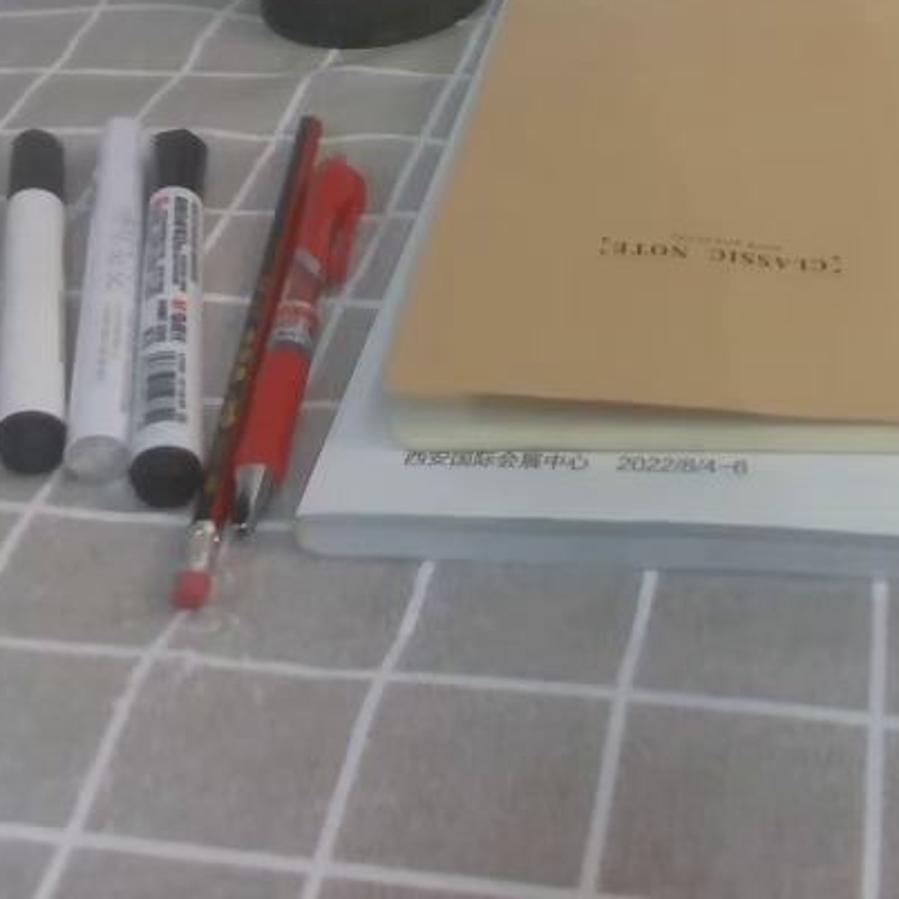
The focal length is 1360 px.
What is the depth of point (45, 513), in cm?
30.6
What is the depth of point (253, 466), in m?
0.305
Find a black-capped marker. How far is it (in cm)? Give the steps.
Location: (30, 401)
Endpoints: (3, 301), (61, 301)
Size in the image = 61 - 3 = 58 px
Actual size ~ 1.5 cm
Distance from the camera = focal length * actual size / size in the image = 1360 * 1.5 / 58 = 35.2 cm
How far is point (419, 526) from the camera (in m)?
0.284
